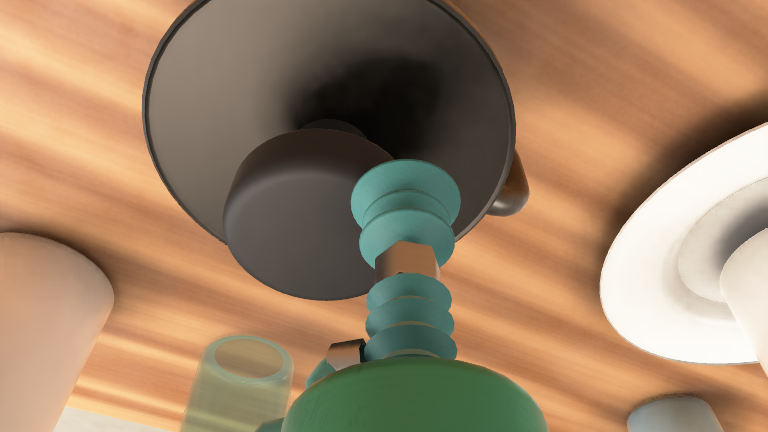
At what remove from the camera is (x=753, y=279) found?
10.60 inches

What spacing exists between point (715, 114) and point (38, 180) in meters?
0.339

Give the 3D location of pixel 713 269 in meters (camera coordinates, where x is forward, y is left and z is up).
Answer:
(0.319, -0.193, -0.031)

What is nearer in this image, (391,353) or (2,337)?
(391,353)

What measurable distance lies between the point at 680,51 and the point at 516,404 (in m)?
0.221

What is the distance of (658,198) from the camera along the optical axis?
0.268m

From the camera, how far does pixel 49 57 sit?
24.0cm

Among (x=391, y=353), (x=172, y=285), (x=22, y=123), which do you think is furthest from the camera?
(x=172, y=285)

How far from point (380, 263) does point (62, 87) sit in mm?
216

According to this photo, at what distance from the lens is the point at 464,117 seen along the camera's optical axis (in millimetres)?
153

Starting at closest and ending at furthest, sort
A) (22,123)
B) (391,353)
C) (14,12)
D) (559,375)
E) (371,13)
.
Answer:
1. (391,353)
2. (371,13)
3. (14,12)
4. (22,123)
5. (559,375)

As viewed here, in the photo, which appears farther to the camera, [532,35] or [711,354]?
[711,354]

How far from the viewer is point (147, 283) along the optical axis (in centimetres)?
33.8

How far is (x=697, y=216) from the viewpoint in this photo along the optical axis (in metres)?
0.279

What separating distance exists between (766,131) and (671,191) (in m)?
0.046

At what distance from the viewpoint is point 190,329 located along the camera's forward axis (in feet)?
1.210

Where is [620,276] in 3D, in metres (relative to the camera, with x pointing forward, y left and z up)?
(0.306, -0.133, -0.034)

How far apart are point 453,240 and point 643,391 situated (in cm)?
37.8

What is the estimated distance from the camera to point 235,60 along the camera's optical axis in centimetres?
14.2

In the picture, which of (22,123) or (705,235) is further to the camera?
(705,235)

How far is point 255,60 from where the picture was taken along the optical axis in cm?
14.2

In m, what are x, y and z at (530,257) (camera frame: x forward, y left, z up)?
(0.321, -0.086, -0.024)

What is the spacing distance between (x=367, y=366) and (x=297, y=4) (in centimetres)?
9.6
